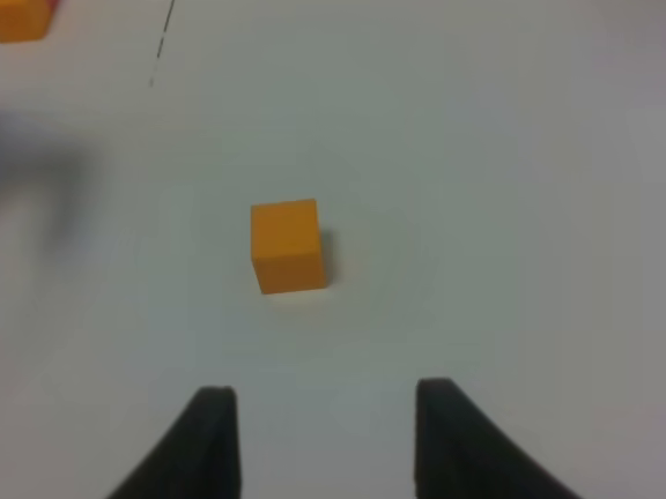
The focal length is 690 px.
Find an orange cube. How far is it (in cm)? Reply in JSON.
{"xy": [287, 246], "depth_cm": 39.0}
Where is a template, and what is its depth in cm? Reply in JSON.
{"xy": [22, 0], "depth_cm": 58.9}
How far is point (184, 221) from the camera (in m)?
0.466
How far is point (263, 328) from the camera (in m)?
0.405
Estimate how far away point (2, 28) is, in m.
0.607
